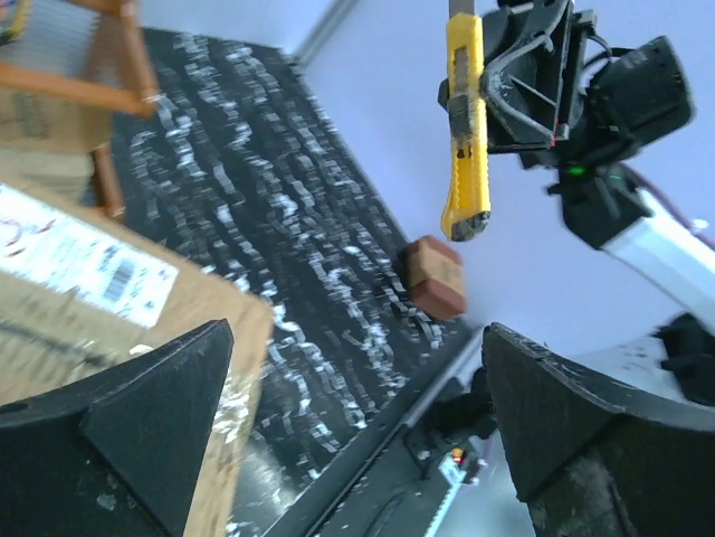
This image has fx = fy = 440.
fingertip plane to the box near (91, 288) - 0.083 metres
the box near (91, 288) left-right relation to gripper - left
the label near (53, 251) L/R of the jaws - left
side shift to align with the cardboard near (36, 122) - left 0.313 metres
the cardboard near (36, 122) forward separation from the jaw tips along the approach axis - 0.297 metres
